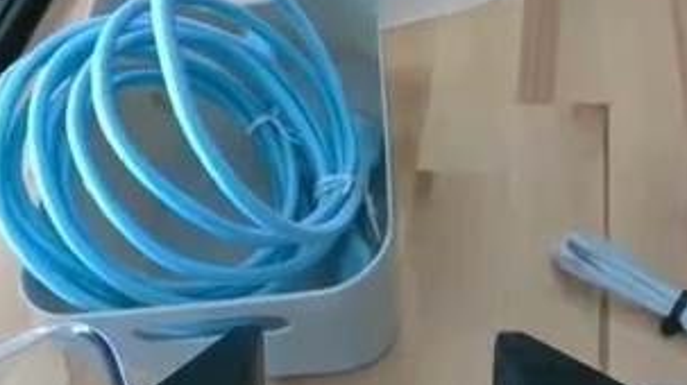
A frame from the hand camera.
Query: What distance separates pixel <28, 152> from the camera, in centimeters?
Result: About 26.3 cm.
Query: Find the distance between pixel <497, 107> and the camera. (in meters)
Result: About 0.370 m.
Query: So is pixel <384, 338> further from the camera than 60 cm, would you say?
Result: No.
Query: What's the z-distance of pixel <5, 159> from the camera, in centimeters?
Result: About 25.9 cm.
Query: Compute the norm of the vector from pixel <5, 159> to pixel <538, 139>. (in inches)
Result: About 9.2 in.
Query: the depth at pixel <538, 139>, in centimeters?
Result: About 35.4 cm.
